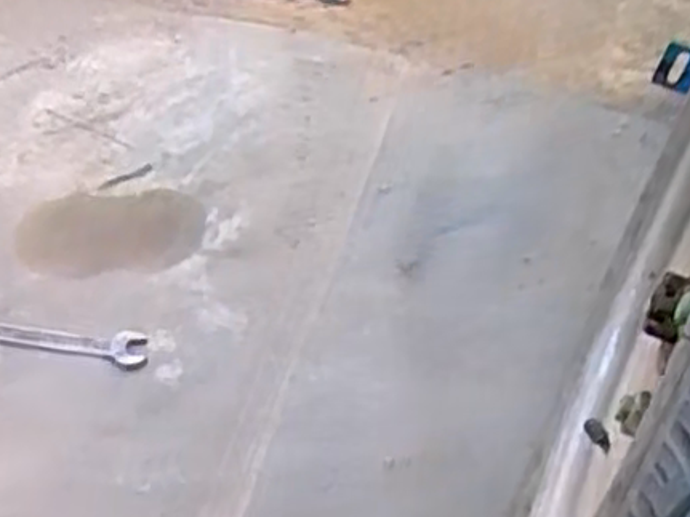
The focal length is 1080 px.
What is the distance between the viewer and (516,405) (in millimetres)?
709

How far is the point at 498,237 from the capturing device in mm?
809

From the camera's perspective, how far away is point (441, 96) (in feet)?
2.97

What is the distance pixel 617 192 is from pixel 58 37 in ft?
1.56

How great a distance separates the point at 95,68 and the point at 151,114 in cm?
7.9

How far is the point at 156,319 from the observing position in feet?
2.39

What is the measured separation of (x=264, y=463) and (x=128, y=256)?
0.19m

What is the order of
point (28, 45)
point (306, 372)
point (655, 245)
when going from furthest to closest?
point (28, 45) → point (306, 372) → point (655, 245)

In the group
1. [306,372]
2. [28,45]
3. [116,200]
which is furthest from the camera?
[28,45]

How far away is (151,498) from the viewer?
0.64 metres

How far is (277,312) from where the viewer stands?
2.411ft

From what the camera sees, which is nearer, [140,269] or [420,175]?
[140,269]

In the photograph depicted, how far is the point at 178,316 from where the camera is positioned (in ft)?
2.42

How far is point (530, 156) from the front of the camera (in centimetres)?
86.8

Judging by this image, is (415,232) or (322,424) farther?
(415,232)

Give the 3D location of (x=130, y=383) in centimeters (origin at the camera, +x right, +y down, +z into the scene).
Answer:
(-14.2, 8.2, 69.7)

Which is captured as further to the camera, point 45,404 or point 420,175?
point 420,175

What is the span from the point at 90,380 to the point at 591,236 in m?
0.37

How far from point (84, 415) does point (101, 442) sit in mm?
24

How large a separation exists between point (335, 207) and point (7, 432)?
0.961 ft

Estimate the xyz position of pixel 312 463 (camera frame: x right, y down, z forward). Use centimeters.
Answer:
(-2.0, 12.8, 67.1)

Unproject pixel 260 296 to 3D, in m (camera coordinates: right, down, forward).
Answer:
(-0.060, 0.027, 0.748)

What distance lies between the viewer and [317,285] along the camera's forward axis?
752 millimetres
